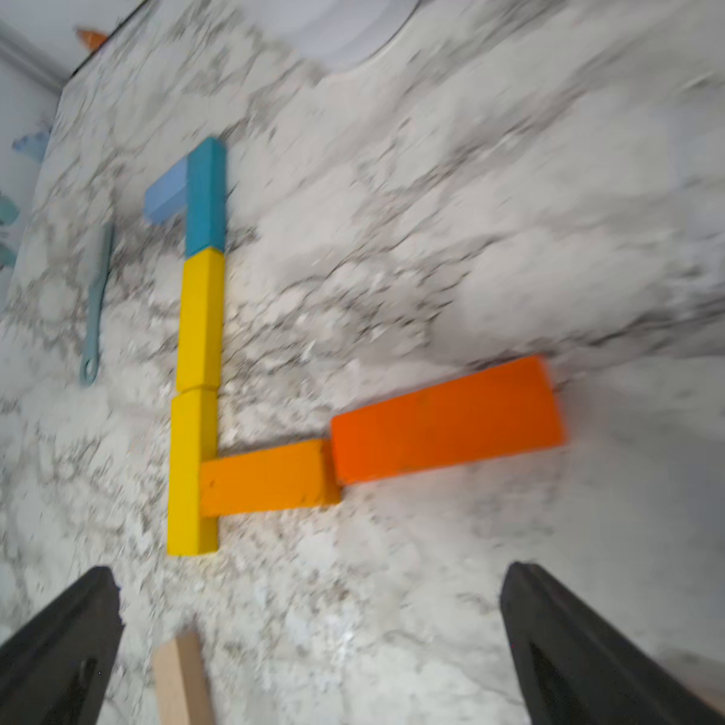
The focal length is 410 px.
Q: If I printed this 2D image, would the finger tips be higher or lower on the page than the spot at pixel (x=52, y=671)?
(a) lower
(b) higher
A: (b)
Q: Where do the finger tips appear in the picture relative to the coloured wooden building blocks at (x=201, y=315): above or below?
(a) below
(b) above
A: (a)
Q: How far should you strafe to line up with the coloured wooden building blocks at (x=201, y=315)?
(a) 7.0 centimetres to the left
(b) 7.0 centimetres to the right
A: (a)
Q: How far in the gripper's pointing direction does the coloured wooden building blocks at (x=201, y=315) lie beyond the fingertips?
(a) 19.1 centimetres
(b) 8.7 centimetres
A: (a)
